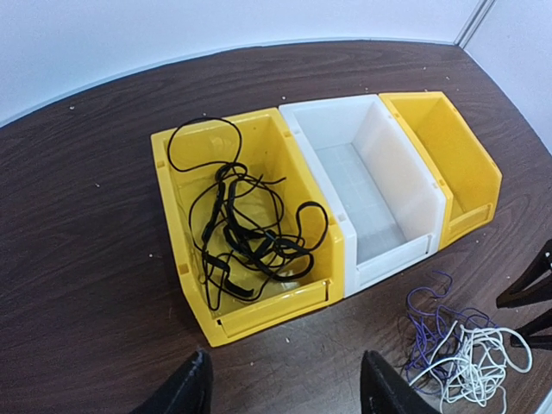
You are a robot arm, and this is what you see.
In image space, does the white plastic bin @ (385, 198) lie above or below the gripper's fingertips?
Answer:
Above
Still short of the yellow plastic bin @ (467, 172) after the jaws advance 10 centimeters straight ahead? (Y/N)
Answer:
Y
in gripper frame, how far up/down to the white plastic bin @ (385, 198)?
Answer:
2.9 centimeters down
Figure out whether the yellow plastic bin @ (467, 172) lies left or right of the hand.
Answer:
Right
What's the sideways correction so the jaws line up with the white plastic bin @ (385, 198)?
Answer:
11.6 centimeters right
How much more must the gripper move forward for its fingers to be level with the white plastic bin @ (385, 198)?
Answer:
About 24.4 centimeters
